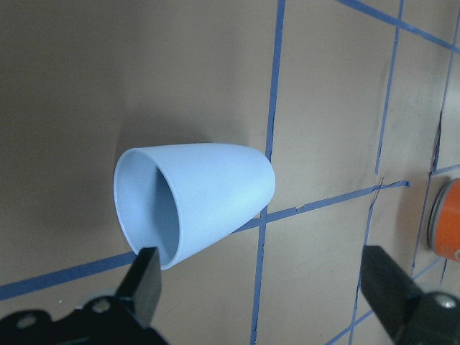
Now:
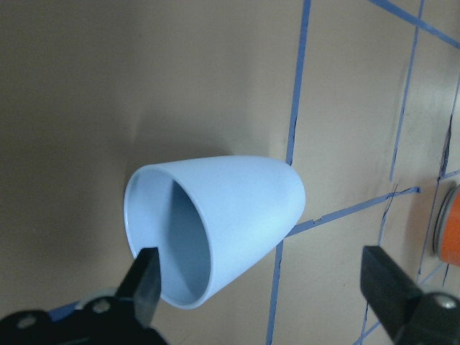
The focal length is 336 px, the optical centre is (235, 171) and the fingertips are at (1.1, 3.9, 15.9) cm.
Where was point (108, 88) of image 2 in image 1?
[103, 79]
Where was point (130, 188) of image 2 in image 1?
[118, 169]
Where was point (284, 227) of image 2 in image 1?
[253, 210]
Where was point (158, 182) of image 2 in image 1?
[143, 165]
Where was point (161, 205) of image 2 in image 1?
[146, 185]
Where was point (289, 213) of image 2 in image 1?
[259, 197]
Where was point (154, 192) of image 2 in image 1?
[140, 173]
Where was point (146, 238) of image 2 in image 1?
[134, 215]
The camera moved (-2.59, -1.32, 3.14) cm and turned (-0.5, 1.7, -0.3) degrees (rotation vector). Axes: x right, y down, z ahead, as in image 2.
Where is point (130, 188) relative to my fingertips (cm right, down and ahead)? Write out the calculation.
Same point in image 1: (118, 169)
Lens distortion: small
Corrected for the turn = (118, 169) rotated by (0.5, -1.7, 0.3) degrees = (107, 165)
Shift in x = 107 - 130 = -23 px
Pixels from centre = 107 - 235 = -128 px
Depth = (focal length * move right - pixels from centre * move ahead) / shift = (336 * (-2.59) - (-128) * 3.14) / (-23) = (-870.24 - (-401.92)) / (-23) = -468.32 / (-23) = 20.4 cm
Right of the camera = (x - centre x) * depth / focal length = (130 - 235) * 20.4 / 336 = -6.4 cm
Down from the camera = (y - centre y) * depth / focal length = (188 - 171) * 20.4 / 336 = 1.0 cm
Offset = (right, down, depth) - fingertips = (-6.4, 1.0, 20.4) - (1.1, 3.9, 15.9) = (-7.5, -2.9, 4.5) cm
Between the fingers? no
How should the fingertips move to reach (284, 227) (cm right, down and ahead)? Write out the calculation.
Same point in image 1: (253, 210)
Lens distortion: small
Corrected for the turn = (253, 210) rotated by (0.5, -1.7, 0.3) degrees = (243, 207)
Shift in x = 243 - 284 = -41 px
Pixels from centre = 243 - 235 = 8 px
Depth = (focal length * move right - pixels from centre * move ahead) / shift = (336 * (-2.59) - 8 * 3.14) / (-41) = (-870.24 - 25.12) / (-41) = -895.36 / (-41) = 21.8 cm
Right of the camera = (x - centre x) * depth / focal length = (284 - 235) * 21.8 / 336 = 3.2 cm
Down from the camera = (y - centre y) * depth / focal length = (227 - 171) * 21.8 / 336 = 3.6 cm
Offset = (right, down, depth) - fingertips = (3.2, 3.6, 21.8) - (1.1, 3.9, 15.9) = (2.1, -0.3, 5.9) cm
Between the fingers? no
